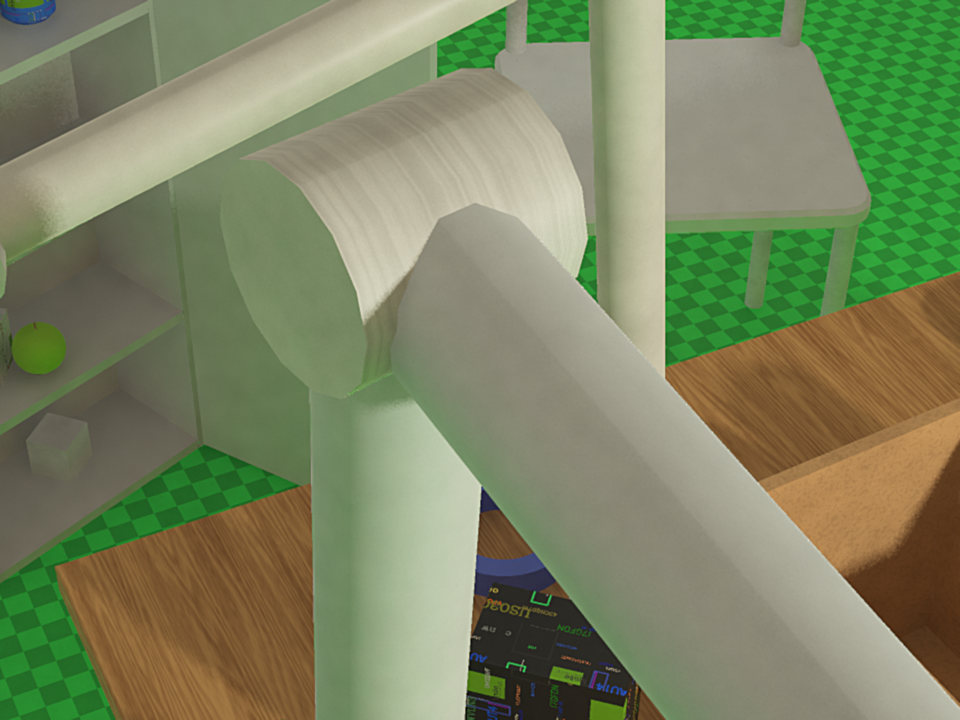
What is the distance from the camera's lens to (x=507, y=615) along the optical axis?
1115mm

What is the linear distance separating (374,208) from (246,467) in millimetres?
1959

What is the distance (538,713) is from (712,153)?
1.354m

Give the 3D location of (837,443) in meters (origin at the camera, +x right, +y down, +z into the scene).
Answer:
(0.289, 0.068, 1.497)

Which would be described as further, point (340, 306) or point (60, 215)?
point (60, 215)

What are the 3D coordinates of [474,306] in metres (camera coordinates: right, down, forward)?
(-0.002, -0.018, 0.623)

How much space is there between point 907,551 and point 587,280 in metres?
1.648

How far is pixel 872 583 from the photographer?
50.00 inches

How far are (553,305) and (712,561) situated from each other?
11.0cm

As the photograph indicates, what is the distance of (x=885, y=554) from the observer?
1.256 m

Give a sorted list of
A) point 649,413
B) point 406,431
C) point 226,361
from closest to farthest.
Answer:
1. point 649,413
2. point 406,431
3. point 226,361

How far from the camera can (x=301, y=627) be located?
4.396 ft

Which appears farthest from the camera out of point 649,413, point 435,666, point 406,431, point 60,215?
point 60,215

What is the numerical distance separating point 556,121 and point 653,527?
73.26 inches

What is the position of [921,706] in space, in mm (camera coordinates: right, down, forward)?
(127, 100, 535)

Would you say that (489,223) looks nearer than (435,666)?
Yes

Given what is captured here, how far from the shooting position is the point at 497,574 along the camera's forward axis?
4.428ft

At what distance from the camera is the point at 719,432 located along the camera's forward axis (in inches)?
59.28

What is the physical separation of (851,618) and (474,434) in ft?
0.459

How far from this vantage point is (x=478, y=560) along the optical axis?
1360 millimetres

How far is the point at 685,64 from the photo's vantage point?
2509 mm

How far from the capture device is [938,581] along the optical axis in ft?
4.309

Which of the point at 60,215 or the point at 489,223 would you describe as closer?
the point at 489,223
